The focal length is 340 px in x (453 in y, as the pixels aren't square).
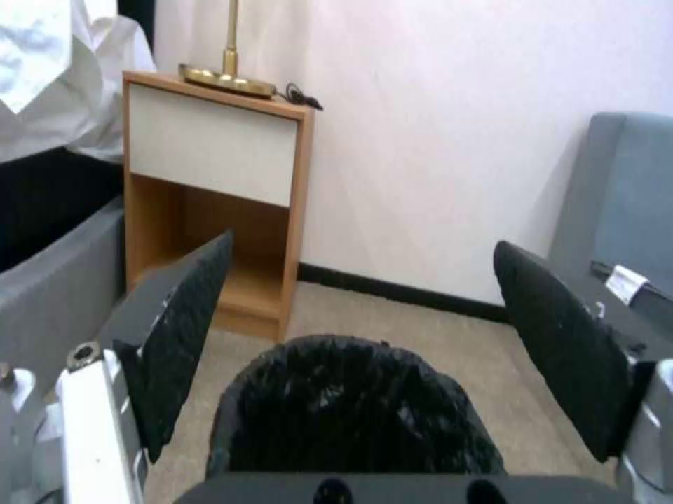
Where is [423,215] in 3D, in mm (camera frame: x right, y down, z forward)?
(287, -88, 1123)

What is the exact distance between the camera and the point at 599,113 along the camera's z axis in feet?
3.276

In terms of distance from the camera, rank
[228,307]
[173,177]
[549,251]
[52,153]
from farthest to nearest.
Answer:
[549,251] > [228,307] > [173,177] > [52,153]

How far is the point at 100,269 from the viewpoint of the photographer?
2.484 feet

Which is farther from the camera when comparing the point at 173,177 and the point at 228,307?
the point at 228,307

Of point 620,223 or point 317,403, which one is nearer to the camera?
point 317,403

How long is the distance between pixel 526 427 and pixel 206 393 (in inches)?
29.03

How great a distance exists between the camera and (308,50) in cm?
102.1

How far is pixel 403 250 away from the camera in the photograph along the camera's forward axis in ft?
3.776

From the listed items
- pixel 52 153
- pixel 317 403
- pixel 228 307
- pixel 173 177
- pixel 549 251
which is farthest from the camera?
pixel 549 251

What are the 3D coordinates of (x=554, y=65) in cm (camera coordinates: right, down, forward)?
(65.0, -41.6, 101.3)

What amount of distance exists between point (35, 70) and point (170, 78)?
322 mm

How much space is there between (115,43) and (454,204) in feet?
3.254

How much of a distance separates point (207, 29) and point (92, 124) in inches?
20.32

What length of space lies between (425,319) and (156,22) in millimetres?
1071

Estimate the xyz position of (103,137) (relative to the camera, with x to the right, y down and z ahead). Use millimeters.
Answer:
(-516, -189, 751)

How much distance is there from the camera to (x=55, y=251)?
0.628m

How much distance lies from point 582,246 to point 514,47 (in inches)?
18.99

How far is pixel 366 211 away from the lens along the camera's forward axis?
112.4 cm

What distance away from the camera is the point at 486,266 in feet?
3.803

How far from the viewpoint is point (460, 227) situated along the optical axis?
44.52 inches

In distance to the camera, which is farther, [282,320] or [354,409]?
[282,320]

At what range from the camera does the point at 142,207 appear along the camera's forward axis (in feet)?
2.740
